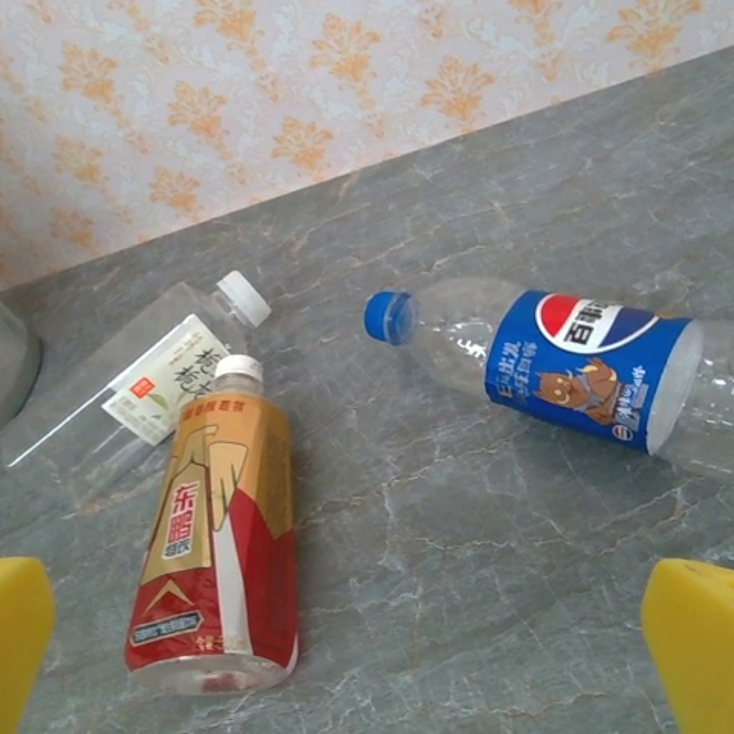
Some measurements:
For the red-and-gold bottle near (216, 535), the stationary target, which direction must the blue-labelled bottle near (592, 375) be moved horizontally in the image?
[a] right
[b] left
b
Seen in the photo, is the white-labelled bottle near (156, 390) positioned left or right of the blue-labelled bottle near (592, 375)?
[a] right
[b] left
b
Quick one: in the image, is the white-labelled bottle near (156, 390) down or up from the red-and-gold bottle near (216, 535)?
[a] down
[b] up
b
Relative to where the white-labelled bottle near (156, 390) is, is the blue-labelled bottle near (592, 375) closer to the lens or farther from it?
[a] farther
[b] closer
b
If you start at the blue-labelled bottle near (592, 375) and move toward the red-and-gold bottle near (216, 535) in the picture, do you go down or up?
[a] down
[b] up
a
